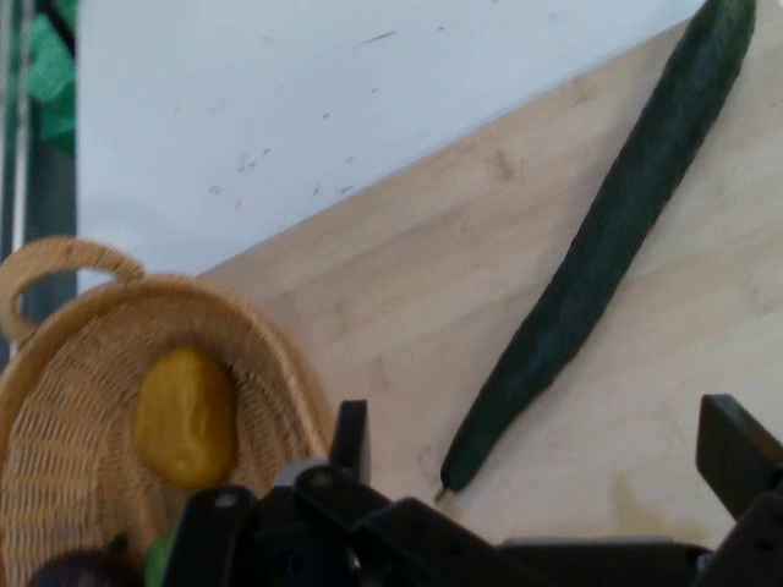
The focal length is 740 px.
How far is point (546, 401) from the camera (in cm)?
45.8
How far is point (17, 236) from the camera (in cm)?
74.2
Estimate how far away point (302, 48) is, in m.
0.600
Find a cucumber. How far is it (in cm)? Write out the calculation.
Position in the image: (683, 107)
Opposite edges: (577, 232), (631, 262)
Size in pixels = sqrt((631 - 577)^2 + (262 - 232)^2) = 62 px
Actual size: about 3.6 cm
Depth = focal length * actual size / size in pixels = 740 * 3.6 / 62 = 43.0 cm
